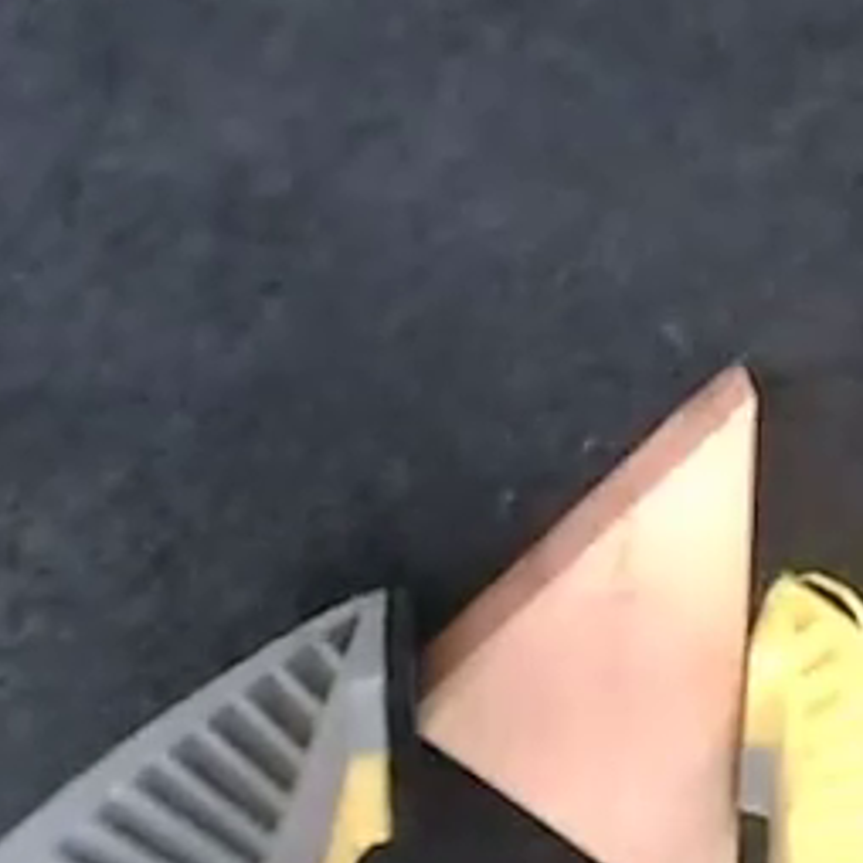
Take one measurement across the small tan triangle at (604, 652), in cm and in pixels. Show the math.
Real span ≈ 2.4 cm
Opposite edges: (432, 644), (745, 659)
Apparent span = √((745 - 432)² + (659 - 644)²) = 313 px
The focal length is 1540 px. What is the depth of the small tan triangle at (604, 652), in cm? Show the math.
Distance from the camera = focal length · real span / apparent span = 1540 · 2.4 / 313 = 11.8 cm
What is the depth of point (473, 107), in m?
0.10
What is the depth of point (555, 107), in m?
0.10
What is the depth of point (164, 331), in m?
0.11
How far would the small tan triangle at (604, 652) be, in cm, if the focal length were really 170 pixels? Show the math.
Distance from the camera = focal length · real span / apparent span = 170 · 2.4 / 313 = 1.3 cm
